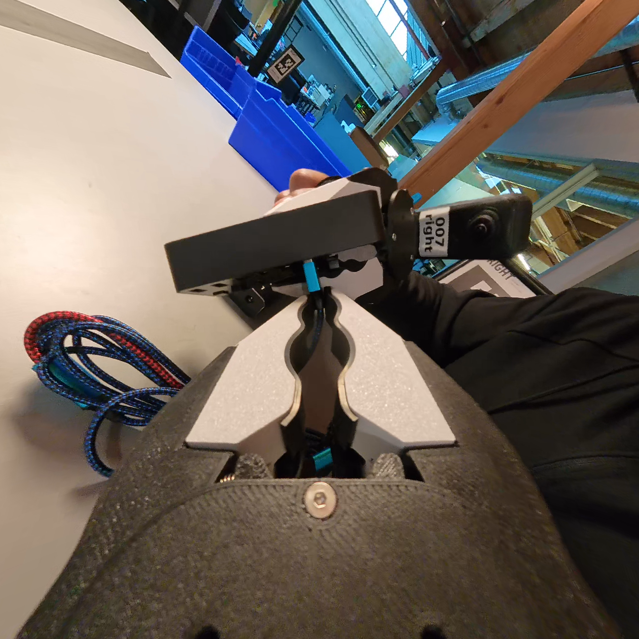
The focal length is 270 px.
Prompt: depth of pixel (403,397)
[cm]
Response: ~7.5 cm

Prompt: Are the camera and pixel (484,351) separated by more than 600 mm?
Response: no

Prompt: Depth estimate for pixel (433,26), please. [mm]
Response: ~4217 mm

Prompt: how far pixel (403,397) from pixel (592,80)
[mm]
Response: ~5155 mm

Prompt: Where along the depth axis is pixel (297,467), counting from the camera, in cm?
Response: ~17.3 cm

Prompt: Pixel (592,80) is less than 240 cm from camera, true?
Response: no

